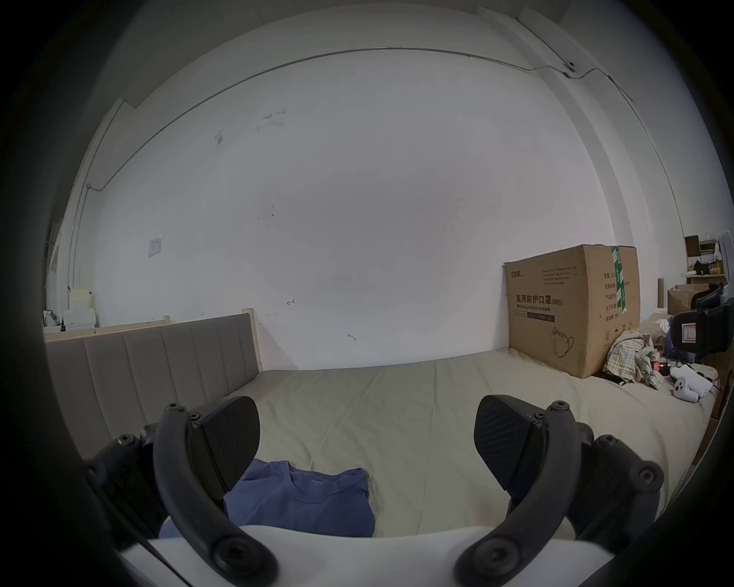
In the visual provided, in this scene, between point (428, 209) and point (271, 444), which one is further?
point (428, 209)

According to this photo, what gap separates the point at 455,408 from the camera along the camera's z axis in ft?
1.95

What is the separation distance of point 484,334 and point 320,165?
4.661 ft

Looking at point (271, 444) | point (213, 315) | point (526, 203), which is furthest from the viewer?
point (213, 315)

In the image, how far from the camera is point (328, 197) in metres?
1.18

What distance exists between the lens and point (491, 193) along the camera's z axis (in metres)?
1.11

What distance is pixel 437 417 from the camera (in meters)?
0.57

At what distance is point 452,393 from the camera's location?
27.65 inches

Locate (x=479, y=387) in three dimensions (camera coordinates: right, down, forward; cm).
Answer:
(41.7, 34.9, 69.3)

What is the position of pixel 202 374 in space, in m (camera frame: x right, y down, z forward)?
(-0.684, 0.334, 0.691)

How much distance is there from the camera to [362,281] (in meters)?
1.17

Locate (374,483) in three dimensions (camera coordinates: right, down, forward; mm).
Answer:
(13, 390, 334)

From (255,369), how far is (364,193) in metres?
1.20

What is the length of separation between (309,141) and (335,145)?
0.19 meters

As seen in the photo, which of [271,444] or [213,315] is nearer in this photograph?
[271,444]

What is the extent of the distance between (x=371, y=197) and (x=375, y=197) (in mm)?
27

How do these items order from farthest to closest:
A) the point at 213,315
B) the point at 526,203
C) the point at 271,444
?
the point at 213,315 > the point at 526,203 > the point at 271,444

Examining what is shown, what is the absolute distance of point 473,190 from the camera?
44.07 inches

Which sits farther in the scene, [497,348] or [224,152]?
[224,152]

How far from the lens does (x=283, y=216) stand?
1.20 metres

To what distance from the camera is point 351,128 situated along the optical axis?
116.7 centimetres

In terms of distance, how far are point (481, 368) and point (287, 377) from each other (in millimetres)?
971

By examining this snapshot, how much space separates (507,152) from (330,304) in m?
1.57
